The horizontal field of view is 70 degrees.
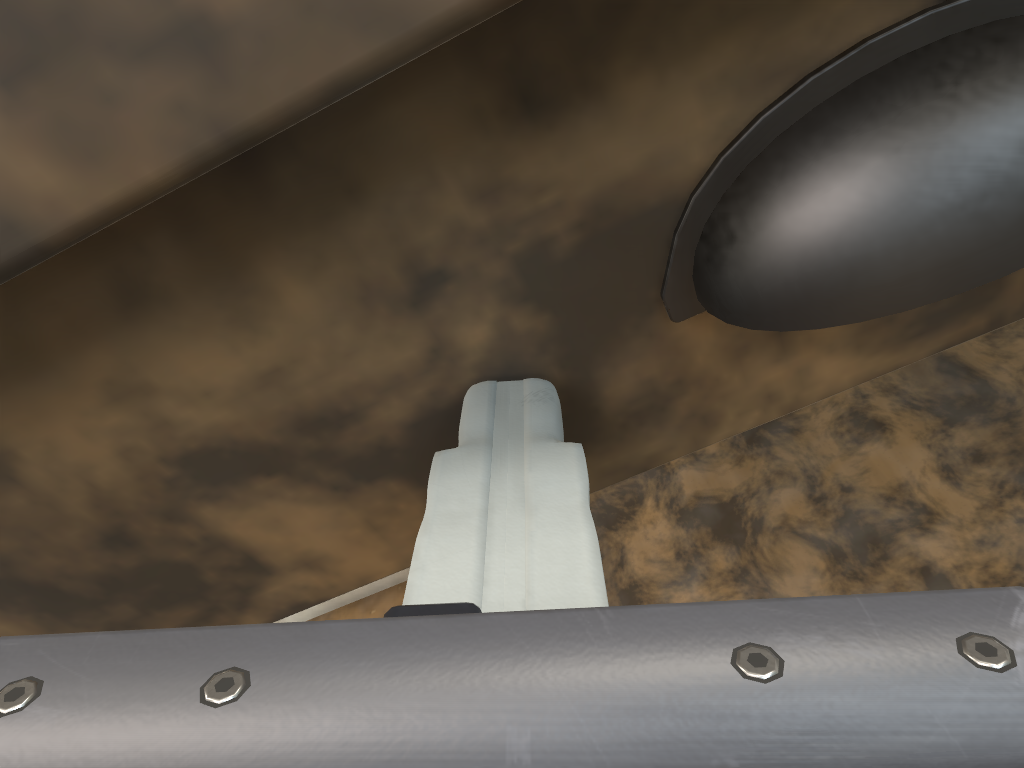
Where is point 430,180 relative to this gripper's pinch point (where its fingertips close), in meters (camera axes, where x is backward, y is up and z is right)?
(0.035, 0.044, -0.015)

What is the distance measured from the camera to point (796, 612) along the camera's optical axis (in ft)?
0.239

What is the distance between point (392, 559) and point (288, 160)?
0.365 ft

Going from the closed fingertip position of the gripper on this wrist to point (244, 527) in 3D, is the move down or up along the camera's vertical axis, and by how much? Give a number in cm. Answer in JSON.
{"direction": "down", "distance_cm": 2.8}

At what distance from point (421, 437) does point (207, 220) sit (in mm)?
66

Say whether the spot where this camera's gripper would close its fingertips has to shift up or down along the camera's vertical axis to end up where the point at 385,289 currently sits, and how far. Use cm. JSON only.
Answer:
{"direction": "up", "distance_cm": 2.6}

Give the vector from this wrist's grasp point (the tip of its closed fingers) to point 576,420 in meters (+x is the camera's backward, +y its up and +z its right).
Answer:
(-0.007, -0.001, 0.015)

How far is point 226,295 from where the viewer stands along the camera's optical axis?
0.138 m

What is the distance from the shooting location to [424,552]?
0.347 feet

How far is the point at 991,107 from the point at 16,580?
0.754 feet

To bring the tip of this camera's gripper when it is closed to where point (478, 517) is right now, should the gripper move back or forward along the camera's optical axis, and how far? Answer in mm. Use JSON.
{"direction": "back", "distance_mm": 51}

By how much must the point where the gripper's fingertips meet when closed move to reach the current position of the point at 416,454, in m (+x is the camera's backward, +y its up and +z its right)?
(-0.008, -0.009, -0.023)

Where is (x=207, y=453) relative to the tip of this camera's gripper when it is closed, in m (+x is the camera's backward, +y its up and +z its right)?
(0.001, -0.008, -0.069)

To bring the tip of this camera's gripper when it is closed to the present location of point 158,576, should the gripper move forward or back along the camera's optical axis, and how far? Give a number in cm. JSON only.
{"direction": "forward", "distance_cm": 2.3}

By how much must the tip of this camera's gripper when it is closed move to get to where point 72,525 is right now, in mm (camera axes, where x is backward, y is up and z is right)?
(-8, -25, -104)

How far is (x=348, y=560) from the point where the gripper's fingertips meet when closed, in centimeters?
6.5

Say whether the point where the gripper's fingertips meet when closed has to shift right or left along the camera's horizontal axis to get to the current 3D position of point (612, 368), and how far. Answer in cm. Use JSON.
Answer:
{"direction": "right", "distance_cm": 2.2}

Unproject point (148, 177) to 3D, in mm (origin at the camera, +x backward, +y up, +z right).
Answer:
(-84, 24, -42)

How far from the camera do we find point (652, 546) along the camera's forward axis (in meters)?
0.714

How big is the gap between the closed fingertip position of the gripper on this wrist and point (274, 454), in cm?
5.5
